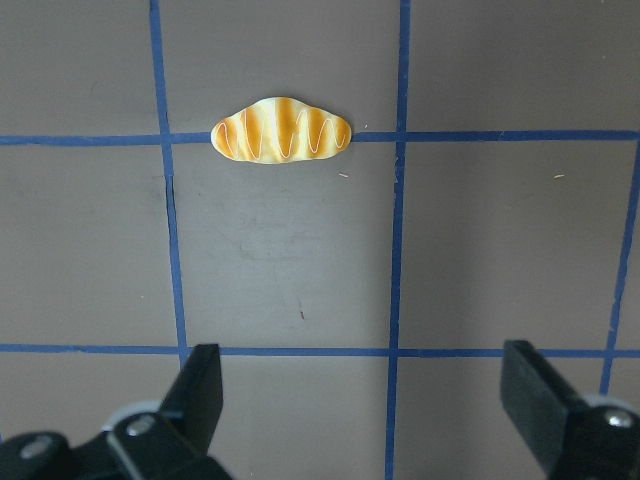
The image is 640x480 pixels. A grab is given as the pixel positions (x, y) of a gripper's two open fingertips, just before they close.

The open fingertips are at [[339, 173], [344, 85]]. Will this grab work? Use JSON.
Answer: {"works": false, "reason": "off_balance"}

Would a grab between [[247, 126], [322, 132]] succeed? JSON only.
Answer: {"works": false, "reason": "too_narrow"}

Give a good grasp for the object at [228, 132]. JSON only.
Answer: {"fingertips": [[280, 86], [283, 171]]}

